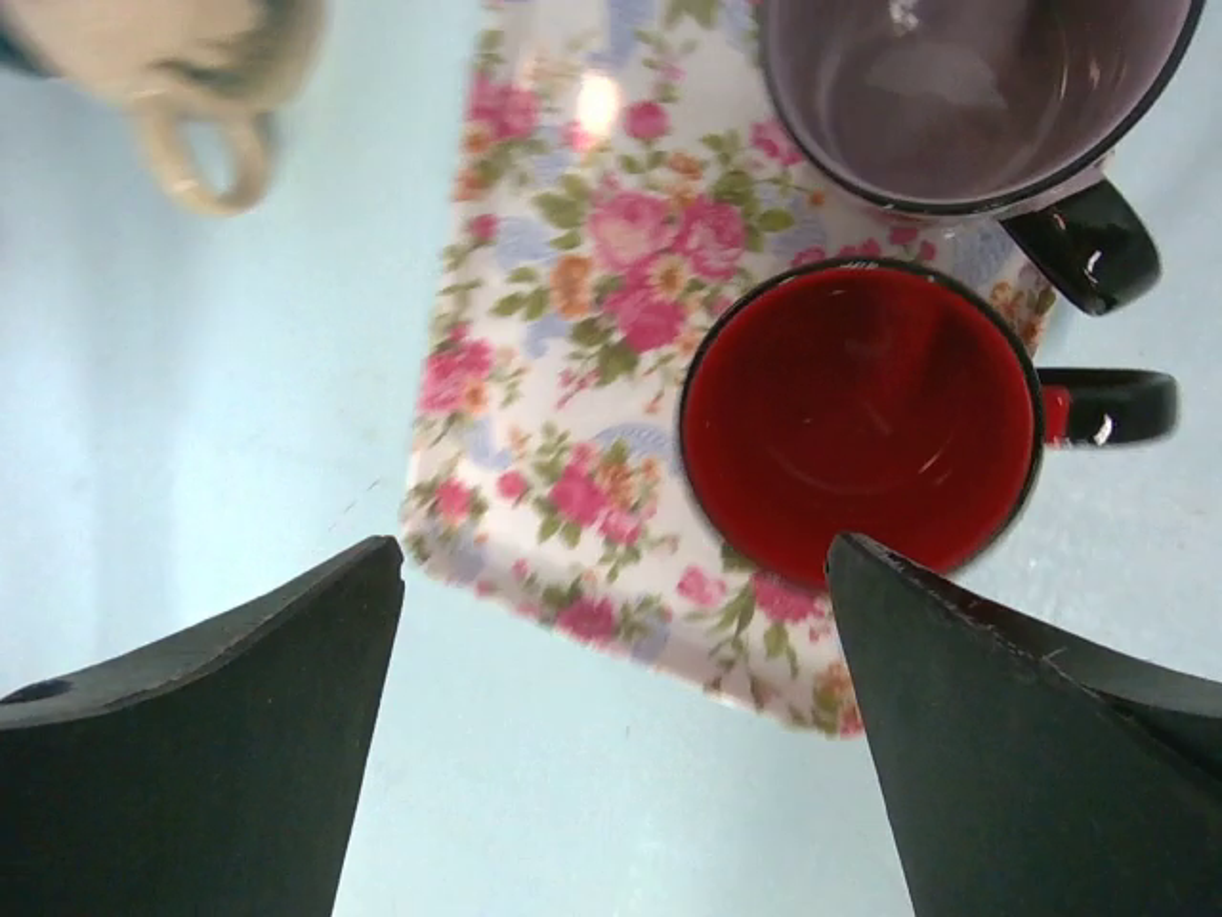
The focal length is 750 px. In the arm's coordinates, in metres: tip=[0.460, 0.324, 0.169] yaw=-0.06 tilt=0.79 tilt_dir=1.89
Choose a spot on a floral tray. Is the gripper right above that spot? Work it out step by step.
Floral tray: at (634, 190)
Spot straight below the gripper: (690, 492)
Gap right in the picture ≈ -0.045 m
Gap up in the picture ≈ 0.096 m
Picture right, in the arm's axes = (cos(yaw), sin(yaw)) = (cos(-0.06), sin(-0.06)) = (0.998, -0.060)
Picture up, in the arm's axes = (-sin(yaw), cos(yaw)) = (0.060, 0.998)
Move = gap right × picture right + gap up × picture up = -0.045 × (0.998, -0.060) + 0.096 × (0.060, 0.998) = (-0.039, 0.099) m
Goal = tip + move = (0.460, 0.324) + (-0.039, 0.099) = (0.421, 0.423) m
Distance to move = √((-0.039)² + 0.099²) = 0.106 m
Lined up (within 0.02 m)? 0.106 ≥ 0.02, so no
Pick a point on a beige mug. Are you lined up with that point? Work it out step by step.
Beige mug: at (176, 62)
Spot straight below the gripper: (690, 492)
Gap right in the picture ≈ -0.193 m
Gap up in the picture ≈ 0.141 m
Picture right, in the arm's axes = (cos(yaw), sin(yaw)) = (cos(-0.06), sin(-0.06)) = (0.998, -0.060)
Picture up, in the arm's axes = (-sin(yaw), cos(yaw)) = (0.060, 0.998)
Move = gap right × picture right + gap up × picture up = -0.193 × (0.998, -0.060) + 0.141 × (0.060, 0.998) = (-0.184, 0.152) m
Goal = tip + move = (0.460, 0.324) + (-0.184, 0.152) = (0.276, 0.476) m
Distance to move = √((-0.184)² + 0.152²) = 0.239 m
Lined up (within 0.02 m)? 0.239 ≥ 0.02, so no
